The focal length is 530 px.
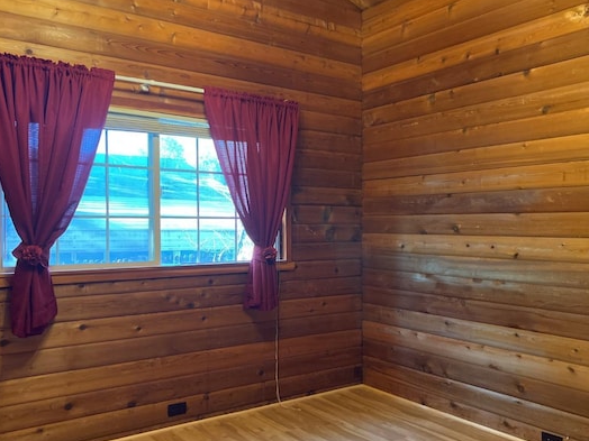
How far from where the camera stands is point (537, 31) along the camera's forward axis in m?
3.13

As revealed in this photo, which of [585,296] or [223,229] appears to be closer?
[585,296]

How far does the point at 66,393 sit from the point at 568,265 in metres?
2.93

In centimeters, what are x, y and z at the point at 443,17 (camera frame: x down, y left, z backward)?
(-139, -102, -367)

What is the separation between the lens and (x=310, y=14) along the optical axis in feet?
13.2

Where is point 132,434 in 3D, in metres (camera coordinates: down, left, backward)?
(1.32, 1.00, -3.21)

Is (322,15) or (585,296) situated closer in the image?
(585,296)

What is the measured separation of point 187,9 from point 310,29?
1.00 m

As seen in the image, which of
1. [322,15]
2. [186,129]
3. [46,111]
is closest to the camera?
[46,111]

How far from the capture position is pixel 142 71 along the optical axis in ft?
10.7

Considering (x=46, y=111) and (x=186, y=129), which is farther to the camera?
(x=186, y=129)

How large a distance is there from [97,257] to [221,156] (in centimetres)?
101

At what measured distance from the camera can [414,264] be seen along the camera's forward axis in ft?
12.6

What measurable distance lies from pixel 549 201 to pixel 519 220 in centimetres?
21

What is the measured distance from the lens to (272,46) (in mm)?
3814

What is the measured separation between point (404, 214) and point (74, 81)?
238 centimetres

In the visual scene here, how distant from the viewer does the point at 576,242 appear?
2.94 meters

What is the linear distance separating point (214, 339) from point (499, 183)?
6.87 ft

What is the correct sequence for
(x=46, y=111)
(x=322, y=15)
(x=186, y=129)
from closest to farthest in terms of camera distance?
1. (x=46, y=111)
2. (x=186, y=129)
3. (x=322, y=15)

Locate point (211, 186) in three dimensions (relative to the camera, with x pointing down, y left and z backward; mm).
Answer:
(-233, 573, -3655)

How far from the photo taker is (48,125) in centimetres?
285

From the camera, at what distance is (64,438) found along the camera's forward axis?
2995mm

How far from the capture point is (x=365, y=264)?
13.9ft
